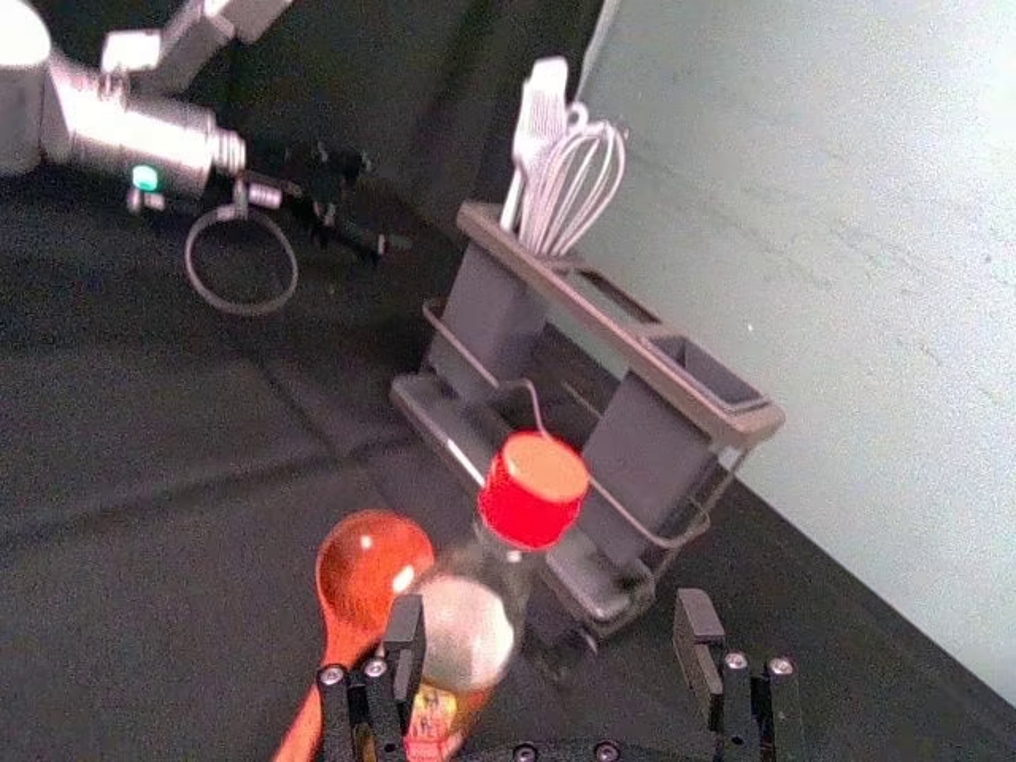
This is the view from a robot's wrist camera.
The real-world width of the cap is close to 3.0 centimeters.
The range from the camera to the cap is 18.7 centimeters.
